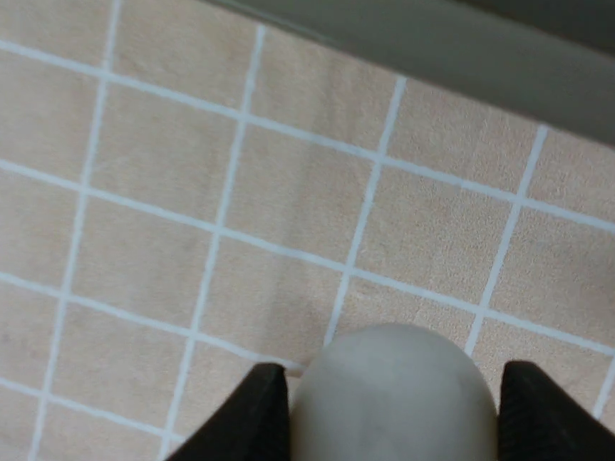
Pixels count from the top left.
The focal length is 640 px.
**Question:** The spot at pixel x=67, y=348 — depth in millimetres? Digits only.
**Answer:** 246

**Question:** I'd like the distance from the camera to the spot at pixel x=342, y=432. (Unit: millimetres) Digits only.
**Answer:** 106

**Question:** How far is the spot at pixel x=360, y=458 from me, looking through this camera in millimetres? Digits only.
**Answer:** 104

